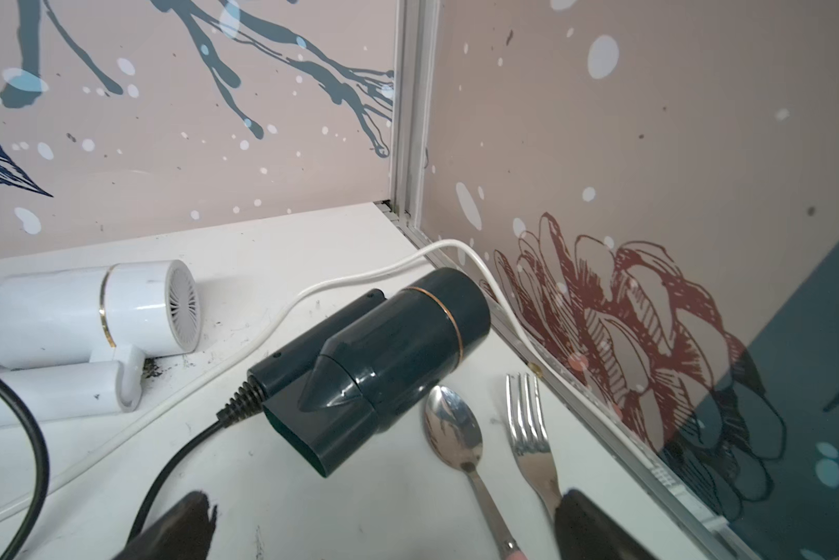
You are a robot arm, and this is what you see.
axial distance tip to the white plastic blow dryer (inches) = 5
